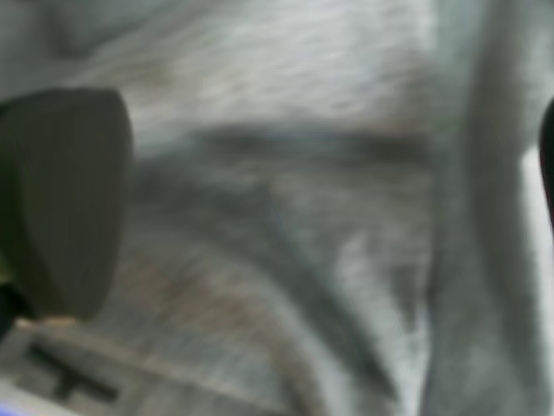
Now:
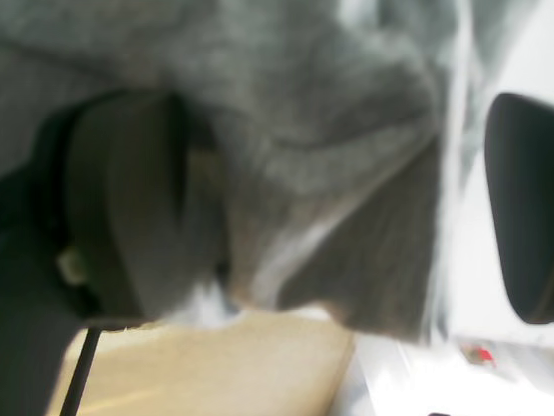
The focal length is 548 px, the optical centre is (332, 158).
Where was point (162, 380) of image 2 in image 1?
out of view
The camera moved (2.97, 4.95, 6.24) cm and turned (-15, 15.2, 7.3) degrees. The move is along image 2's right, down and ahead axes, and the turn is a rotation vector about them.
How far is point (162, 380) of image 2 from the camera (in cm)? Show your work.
In image 1: out of view, so can't triangulate
Depth: about 110.9 cm
